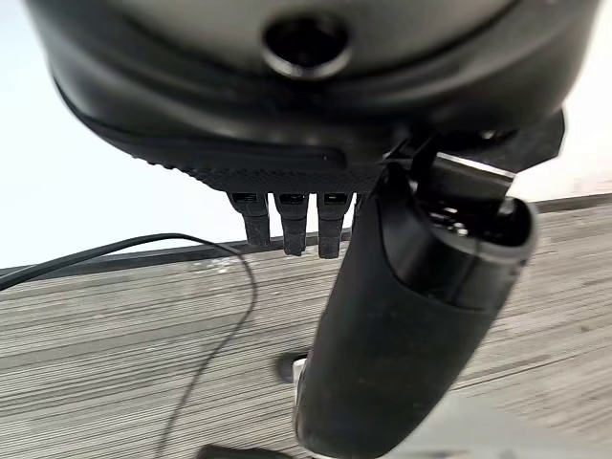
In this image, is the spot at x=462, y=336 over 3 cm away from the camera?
Yes
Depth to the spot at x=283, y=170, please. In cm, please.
The image puts the spot at x=283, y=170 at a depth of 7.1 cm.
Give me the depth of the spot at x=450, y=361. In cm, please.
From the lens, the spot at x=450, y=361 is about 6.9 cm away.
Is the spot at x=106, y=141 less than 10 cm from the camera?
Yes
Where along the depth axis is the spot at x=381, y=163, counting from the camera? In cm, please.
Judging by eye, the spot at x=381, y=163 is 6.6 cm from the camera.
